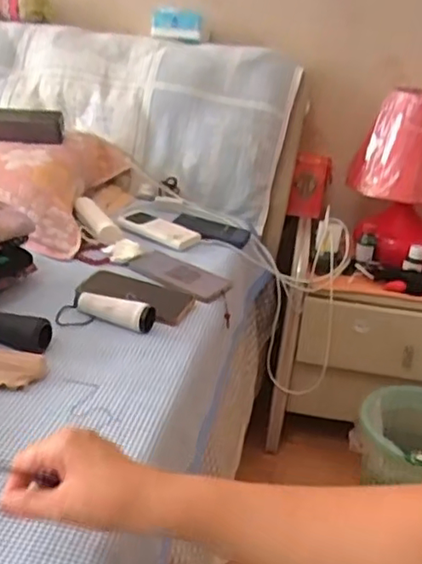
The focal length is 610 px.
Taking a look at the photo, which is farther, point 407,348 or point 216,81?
point 216,81

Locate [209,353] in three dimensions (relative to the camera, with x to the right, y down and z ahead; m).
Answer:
(-0.002, 0.103, 0.877)

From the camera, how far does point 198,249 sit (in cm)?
107.4

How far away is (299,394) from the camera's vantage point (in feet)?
4.217

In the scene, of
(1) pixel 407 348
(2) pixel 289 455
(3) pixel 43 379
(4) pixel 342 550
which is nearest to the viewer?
(4) pixel 342 550

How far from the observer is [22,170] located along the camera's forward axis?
1.039 metres

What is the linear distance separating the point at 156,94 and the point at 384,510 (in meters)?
1.078

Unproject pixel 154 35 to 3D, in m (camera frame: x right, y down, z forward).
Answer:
(-0.127, -0.552, 1.391)

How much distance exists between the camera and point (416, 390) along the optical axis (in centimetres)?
121.4

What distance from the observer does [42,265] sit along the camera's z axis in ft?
3.120

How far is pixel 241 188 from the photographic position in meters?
1.312

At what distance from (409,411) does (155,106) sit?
0.824 meters

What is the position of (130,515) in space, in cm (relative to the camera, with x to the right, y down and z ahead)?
(-5.5, 15.8, 40.4)

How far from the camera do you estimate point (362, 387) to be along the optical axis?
1262mm

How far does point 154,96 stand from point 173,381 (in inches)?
30.20

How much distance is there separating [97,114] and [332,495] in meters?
1.097

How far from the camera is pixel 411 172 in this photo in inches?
47.38

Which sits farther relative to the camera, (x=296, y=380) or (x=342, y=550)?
(x=296, y=380)

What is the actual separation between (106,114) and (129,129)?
57mm

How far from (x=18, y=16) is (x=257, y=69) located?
22.59 inches

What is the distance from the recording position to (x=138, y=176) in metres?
1.269

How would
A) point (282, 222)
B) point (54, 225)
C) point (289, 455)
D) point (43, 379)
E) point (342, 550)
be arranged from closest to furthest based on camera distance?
1. point (342, 550)
2. point (43, 379)
3. point (54, 225)
4. point (289, 455)
5. point (282, 222)

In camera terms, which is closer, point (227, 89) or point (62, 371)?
point (62, 371)
